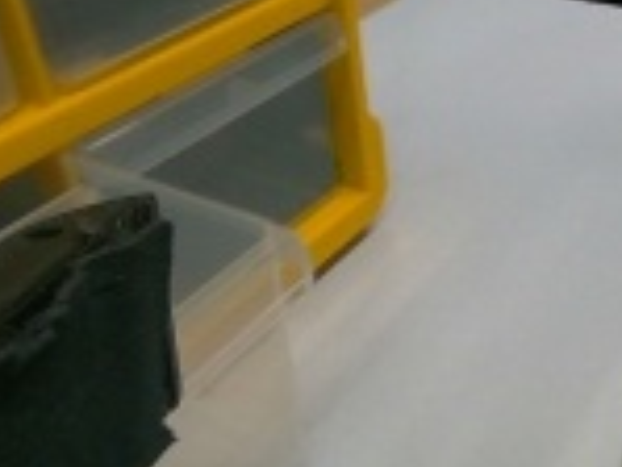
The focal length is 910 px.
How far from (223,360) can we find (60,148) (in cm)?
8.7

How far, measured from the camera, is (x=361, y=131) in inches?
15.10

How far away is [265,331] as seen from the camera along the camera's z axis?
9.78 inches

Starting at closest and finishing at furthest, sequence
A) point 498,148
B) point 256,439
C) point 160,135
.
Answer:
point 256,439 → point 160,135 → point 498,148

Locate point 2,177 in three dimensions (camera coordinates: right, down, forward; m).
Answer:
(-0.080, -0.016, 0.269)

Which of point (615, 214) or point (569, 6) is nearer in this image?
point (615, 214)

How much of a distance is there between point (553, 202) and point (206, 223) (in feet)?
0.700

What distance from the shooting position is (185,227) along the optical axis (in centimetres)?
25.8

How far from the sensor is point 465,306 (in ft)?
1.193

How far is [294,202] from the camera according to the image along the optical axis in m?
0.380

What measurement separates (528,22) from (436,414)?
0.355 m

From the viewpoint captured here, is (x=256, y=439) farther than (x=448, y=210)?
No

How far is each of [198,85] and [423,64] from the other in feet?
0.885

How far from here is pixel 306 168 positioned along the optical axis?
380mm

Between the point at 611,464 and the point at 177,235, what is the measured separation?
6.10 inches

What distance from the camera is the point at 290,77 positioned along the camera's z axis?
1.103 feet

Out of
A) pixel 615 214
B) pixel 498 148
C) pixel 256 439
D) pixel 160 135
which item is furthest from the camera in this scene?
pixel 498 148

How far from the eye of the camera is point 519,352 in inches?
13.30

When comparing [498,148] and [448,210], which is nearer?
[448,210]

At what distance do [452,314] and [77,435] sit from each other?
11.44 inches

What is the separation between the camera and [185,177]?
32.4 centimetres

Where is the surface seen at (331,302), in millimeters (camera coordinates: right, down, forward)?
(10, 28, 380)

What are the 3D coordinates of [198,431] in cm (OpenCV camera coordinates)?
(-2.6, 4.9, 23.9)
